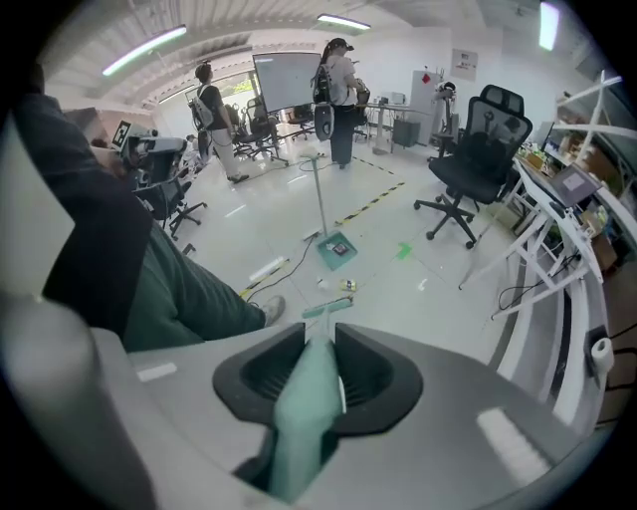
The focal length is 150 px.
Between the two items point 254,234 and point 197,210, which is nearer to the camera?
point 254,234

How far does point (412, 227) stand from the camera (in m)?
1.17

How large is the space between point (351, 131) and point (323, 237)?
1.60 metres

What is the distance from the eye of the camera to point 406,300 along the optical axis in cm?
84.0

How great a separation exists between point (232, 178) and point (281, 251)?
1.83 metres

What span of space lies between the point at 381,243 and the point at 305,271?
61.9 cm

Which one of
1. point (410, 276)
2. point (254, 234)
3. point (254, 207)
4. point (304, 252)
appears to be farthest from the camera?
point (254, 207)

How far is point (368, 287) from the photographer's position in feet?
3.04

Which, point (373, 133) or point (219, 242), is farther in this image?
point (373, 133)

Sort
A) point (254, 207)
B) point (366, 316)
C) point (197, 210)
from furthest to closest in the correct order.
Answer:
1. point (197, 210)
2. point (254, 207)
3. point (366, 316)

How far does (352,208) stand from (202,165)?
15.286 feet

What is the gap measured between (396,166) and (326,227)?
1.54 metres

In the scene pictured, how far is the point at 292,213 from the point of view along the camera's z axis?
4.705ft

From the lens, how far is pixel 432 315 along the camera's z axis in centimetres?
75.7

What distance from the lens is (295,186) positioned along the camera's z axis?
1.74 metres

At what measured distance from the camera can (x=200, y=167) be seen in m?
3.26

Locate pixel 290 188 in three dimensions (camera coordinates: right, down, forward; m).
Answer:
(-0.378, -0.766, 1.726)

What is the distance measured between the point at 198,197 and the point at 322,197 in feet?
7.37

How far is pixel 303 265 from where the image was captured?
1.08 metres

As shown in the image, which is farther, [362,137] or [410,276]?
[362,137]

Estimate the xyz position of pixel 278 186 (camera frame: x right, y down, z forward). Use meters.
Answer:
(-0.550, -0.831, 1.793)

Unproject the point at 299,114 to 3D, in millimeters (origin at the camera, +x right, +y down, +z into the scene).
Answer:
(-536, -3336, 2862)

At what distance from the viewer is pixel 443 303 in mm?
781
